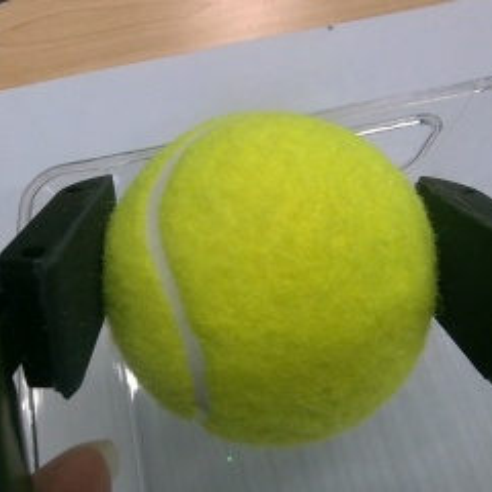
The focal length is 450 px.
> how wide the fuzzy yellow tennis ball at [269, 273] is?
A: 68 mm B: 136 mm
A: 68 mm
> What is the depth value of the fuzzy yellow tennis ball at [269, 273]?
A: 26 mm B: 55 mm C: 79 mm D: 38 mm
C: 79 mm
